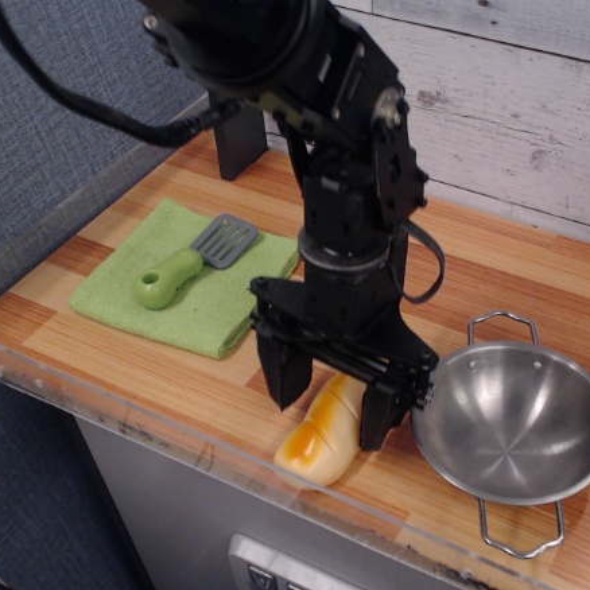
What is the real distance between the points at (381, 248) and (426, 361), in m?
0.055
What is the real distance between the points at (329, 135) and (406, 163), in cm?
4.6
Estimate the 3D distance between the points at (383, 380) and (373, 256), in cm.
6.2
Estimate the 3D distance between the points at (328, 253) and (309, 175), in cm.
3.5
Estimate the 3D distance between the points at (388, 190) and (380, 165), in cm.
1.7
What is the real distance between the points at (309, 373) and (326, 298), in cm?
8.4
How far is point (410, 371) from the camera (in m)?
0.380
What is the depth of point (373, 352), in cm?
37.0
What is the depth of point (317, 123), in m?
0.276
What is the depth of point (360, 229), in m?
0.333
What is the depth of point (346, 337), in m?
0.371
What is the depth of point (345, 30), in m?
0.273
